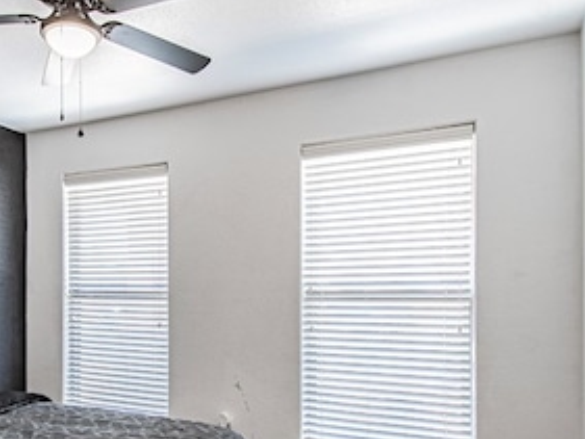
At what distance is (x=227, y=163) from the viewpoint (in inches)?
163

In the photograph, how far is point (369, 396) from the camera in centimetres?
367

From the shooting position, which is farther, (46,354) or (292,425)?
(46,354)

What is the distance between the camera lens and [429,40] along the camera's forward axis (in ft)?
11.5

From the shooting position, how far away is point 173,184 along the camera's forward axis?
4.25 meters

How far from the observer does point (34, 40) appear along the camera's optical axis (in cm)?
312

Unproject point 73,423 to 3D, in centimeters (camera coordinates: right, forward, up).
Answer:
(-109, 289, -102)

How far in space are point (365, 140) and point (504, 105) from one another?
0.71 m

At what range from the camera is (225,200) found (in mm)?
4111

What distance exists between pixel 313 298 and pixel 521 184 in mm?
1248

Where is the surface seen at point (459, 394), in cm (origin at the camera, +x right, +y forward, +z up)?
(88, 353, -96)

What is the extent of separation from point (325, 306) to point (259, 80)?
142cm

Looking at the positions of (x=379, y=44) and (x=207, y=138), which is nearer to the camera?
(x=379, y=44)

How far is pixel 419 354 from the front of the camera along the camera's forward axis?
11.8 ft

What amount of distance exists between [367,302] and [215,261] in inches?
40.0

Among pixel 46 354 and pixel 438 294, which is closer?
pixel 438 294

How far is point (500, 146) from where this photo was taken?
3603 mm

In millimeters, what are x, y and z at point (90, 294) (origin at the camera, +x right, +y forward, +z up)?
(-1514, 4458, -554)

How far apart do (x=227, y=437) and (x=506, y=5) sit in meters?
2.34

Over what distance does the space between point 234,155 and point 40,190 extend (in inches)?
65.9

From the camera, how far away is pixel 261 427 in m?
3.84
